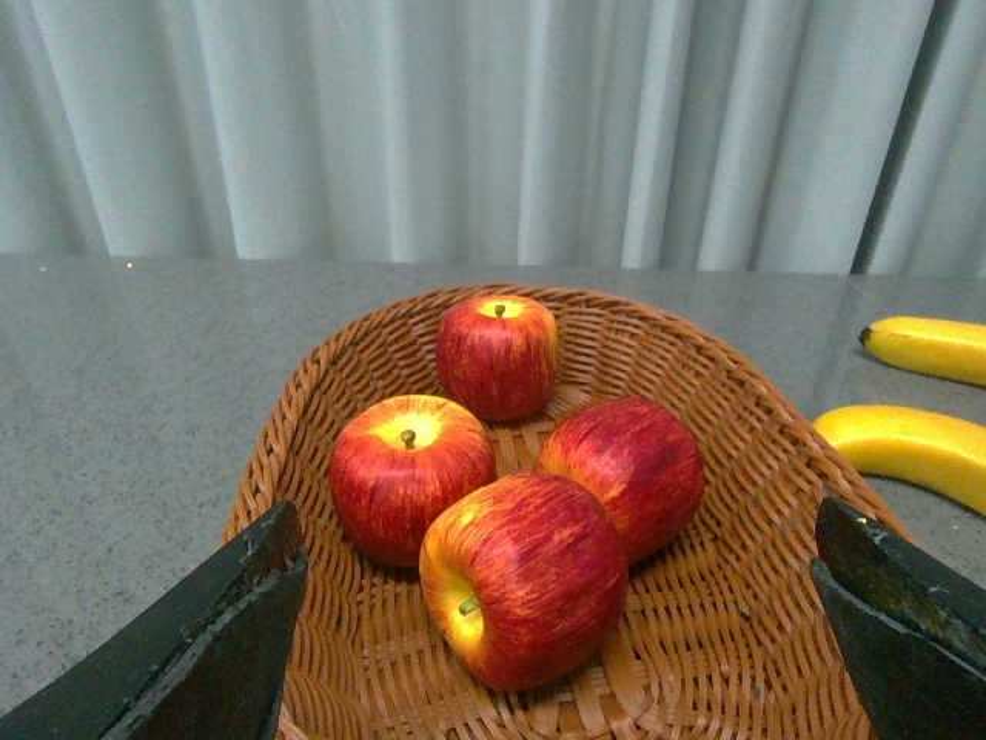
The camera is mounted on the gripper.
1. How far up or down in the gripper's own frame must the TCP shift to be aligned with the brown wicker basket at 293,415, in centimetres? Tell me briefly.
Shift 8.4 cm down.
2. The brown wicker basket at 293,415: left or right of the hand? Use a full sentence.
Relative to the end effector, the brown wicker basket at 293,415 falls on the left.
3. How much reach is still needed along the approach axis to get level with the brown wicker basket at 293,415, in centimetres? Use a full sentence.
Counting only the direction the gripper points, the brown wicker basket at 293,415 is ahead of the jaw tips by 15.5 cm.
